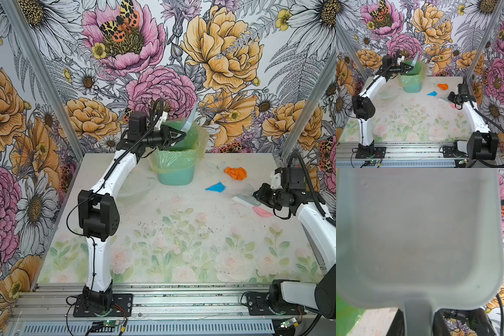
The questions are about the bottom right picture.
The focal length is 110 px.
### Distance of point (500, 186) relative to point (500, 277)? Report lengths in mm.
That's roughly 673 mm.

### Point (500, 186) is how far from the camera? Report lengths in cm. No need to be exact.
57 cm, roughly.

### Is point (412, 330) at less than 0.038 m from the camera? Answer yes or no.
no

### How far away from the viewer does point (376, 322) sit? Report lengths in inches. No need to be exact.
The depth is 18 in.

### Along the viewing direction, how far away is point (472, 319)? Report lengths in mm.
419 mm.

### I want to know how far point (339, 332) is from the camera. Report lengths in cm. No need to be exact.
I'd say 12 cm.

